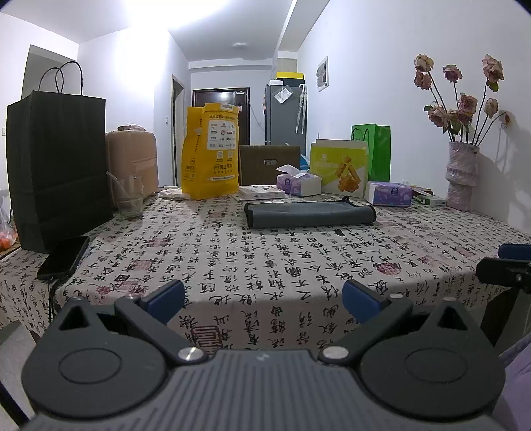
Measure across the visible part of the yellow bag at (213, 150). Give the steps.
Actual size: about 19.1 cm
Edges: (181, 150), (238, 151)
Size in pixels = sqrt((238 - 181)^2 + (151 - 150)^2) = 57 px
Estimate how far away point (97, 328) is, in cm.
6.1
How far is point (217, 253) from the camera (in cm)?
39.3
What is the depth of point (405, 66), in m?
1.008
